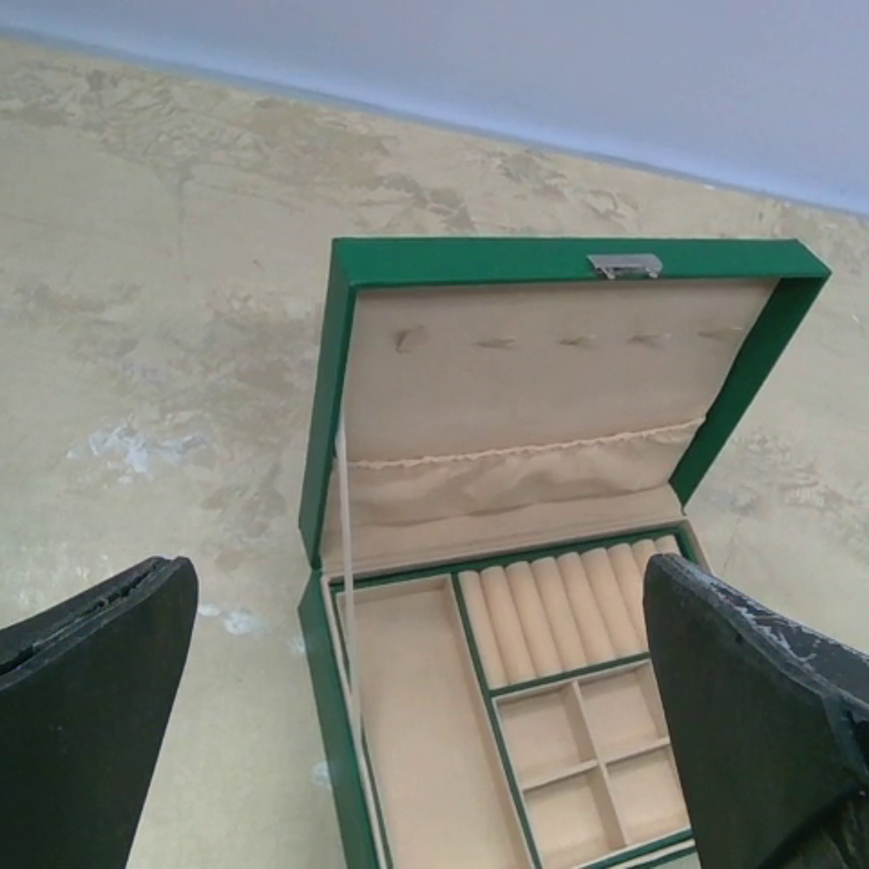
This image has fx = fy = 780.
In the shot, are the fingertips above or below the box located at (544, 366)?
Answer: Below.
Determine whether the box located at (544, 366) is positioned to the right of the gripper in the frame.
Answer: Yes.
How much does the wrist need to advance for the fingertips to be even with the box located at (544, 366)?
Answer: Roughly 0.186m.
